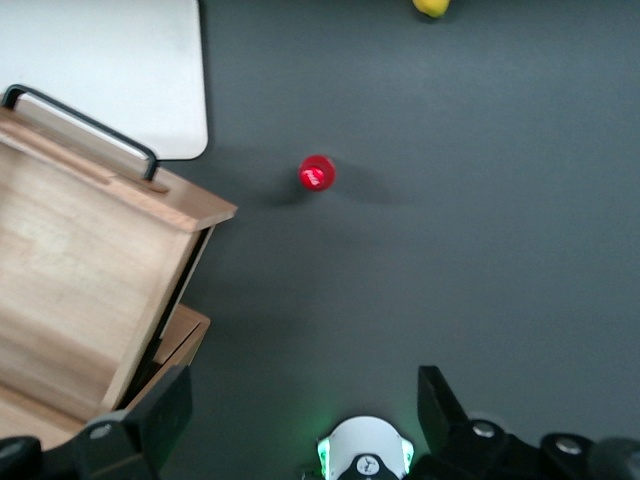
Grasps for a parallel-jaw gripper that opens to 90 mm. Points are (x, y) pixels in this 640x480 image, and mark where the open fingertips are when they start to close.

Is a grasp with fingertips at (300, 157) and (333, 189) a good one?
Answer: Yes

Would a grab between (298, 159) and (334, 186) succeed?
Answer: Yes

